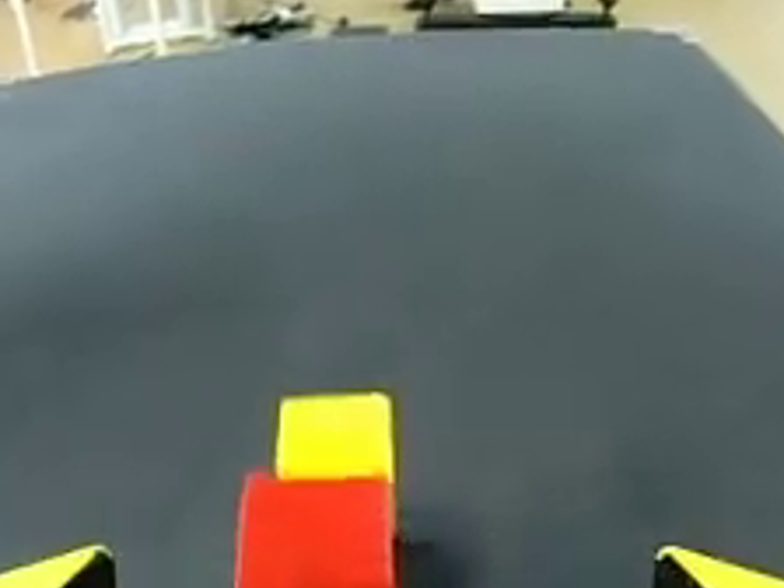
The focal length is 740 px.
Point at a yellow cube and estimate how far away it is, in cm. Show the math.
Location: (330, 432)
Edge pixels: (278, 437), (393, 437)
Span in pixels = 393 - 278 = 115 px
True span ≈ 3.1 cm
Distance = focal length · true span / span in pixels = 740 · 3.1 / 115 = 19.9 cm
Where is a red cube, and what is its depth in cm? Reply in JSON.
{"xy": [313, 551], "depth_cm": 13.5}
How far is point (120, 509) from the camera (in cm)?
27.6
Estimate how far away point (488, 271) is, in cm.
38.1
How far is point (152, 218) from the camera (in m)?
0.428
